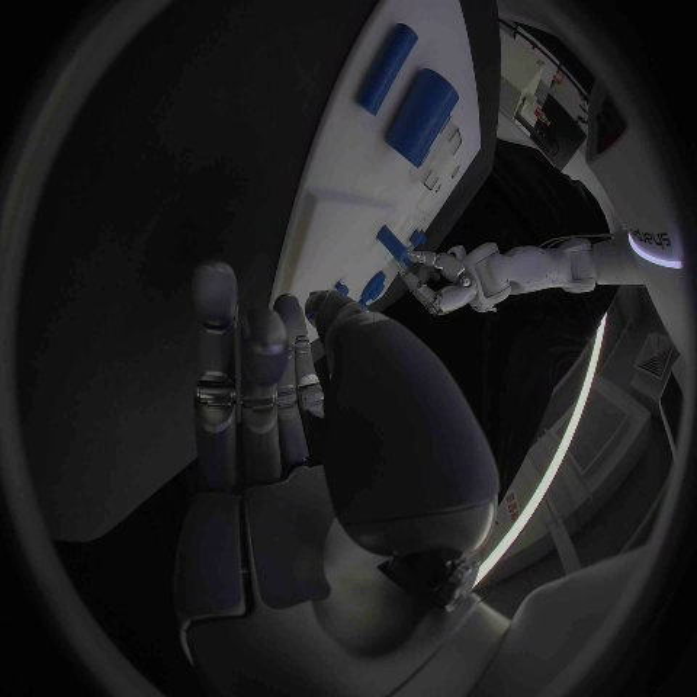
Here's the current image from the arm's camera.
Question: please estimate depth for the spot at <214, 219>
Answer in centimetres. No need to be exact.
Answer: 8 centimetres

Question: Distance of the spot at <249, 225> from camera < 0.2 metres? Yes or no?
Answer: yes

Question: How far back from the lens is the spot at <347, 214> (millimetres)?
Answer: 146 millimetres

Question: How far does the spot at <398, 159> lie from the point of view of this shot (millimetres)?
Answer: 148 millimetres

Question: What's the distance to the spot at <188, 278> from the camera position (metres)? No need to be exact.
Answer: 0.09 metres

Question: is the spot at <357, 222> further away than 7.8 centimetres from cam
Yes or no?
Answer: yes

